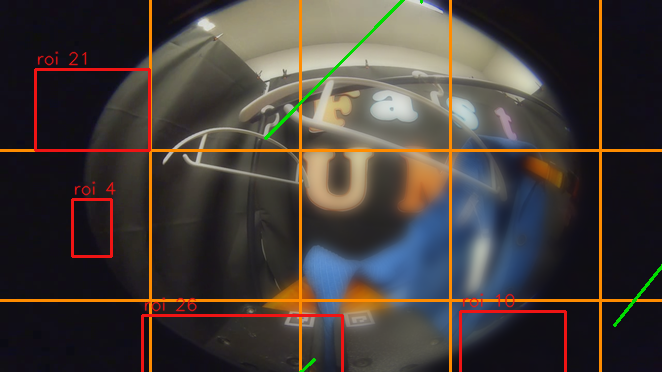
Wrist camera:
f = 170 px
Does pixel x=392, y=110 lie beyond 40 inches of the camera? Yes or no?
no
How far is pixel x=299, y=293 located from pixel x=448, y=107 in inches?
38.6
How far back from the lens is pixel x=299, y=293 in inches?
3.7
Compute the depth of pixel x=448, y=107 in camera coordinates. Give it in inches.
23.3
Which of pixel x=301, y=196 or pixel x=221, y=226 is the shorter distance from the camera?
pixel x=221, y=226
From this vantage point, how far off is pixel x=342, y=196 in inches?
29.0
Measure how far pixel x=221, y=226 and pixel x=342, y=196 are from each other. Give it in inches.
22.3
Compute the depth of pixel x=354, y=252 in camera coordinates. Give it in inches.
27.7
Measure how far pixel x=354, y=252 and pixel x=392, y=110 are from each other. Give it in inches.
31.0
